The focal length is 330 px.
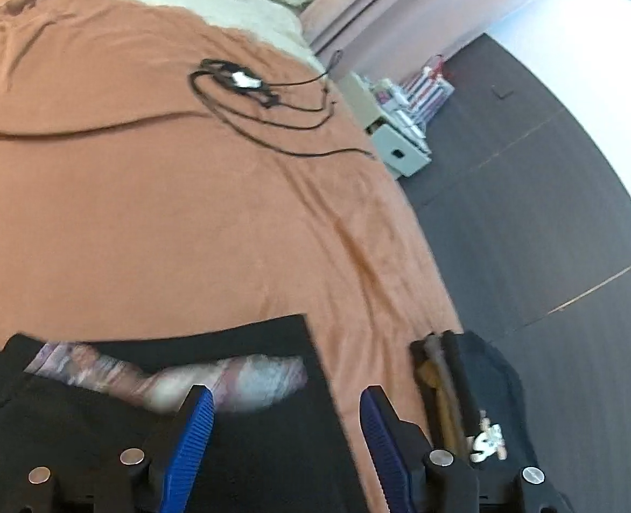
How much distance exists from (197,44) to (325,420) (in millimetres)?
544

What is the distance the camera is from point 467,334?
1.317ft

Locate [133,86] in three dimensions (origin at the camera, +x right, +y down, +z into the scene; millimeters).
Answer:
(-190, -195, 292)

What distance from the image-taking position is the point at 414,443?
0.253 feet

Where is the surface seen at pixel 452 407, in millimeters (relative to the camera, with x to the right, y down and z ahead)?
(168, 173, 344)

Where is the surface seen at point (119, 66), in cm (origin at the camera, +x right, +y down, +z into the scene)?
(-21.3, -23.0, 28.9)

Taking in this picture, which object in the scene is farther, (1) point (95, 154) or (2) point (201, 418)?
(1) point (95, 154)

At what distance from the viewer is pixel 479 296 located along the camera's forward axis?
1257 mm

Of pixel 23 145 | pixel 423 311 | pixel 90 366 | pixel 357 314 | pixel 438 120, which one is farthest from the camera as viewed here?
pixel 438 120

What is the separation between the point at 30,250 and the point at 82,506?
7.55 inches

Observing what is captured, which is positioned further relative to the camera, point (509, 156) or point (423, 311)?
point (509, 156)

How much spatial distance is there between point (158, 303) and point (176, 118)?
216mm

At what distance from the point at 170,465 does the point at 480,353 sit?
0.43 metres

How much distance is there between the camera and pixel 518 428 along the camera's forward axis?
1.341 ft

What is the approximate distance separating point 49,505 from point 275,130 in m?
0.45

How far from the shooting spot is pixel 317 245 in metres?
0.38

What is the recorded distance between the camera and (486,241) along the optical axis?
49.65 inches

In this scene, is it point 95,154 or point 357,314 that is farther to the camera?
point 357,314

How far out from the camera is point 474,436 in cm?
31.9

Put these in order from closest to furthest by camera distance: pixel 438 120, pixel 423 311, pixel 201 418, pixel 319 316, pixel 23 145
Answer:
1. pixel 201 418
2. pixel 23 145
3. pixel 319 316
4. pixel 423 311
5. pixel 438 120

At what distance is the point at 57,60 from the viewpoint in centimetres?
22.9

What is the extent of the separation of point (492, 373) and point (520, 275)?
0.93 metres

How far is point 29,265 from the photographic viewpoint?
0.522ft
